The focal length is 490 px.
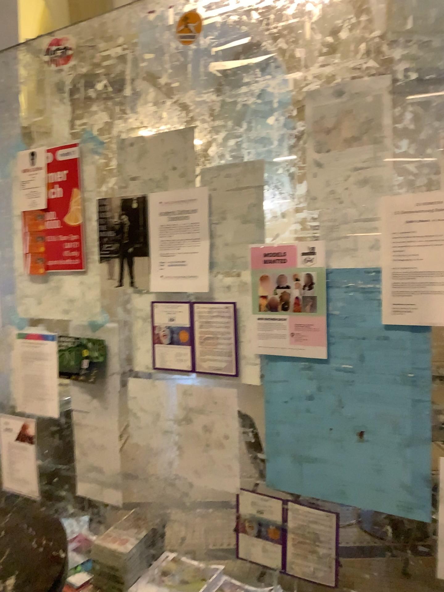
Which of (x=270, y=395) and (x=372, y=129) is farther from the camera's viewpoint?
(x=270, y=395)

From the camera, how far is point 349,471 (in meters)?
1.25

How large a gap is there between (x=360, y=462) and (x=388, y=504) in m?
0.11

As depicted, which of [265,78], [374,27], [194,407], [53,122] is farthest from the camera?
[53,122]

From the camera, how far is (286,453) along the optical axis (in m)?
1.34

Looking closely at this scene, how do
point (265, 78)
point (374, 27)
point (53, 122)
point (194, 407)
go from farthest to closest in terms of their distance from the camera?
point (53, 122), point (194, 407), point (265, 78), point (374, 27)

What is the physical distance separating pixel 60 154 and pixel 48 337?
639 millimetres

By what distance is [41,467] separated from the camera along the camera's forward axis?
5.84 ft

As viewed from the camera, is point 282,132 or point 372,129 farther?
point 282,132

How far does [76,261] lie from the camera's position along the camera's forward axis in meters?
1.67

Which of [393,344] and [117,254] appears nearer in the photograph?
[393,344]

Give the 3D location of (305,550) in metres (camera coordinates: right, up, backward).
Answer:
(0.23, -0.70, -1.33)

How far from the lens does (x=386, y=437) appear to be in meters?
1.20

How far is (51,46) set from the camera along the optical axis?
5.44 ft

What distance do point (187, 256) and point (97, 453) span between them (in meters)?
0.78

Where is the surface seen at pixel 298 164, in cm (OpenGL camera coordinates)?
(20, 32, -127)

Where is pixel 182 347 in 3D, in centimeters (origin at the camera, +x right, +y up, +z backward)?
(-11, -17, -146)

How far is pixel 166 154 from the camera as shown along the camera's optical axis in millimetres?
1479

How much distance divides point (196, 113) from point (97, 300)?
68 centimetres

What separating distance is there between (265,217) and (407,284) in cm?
40

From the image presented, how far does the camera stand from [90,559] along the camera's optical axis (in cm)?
182

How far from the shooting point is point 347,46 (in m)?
1.19

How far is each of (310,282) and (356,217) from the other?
19cm
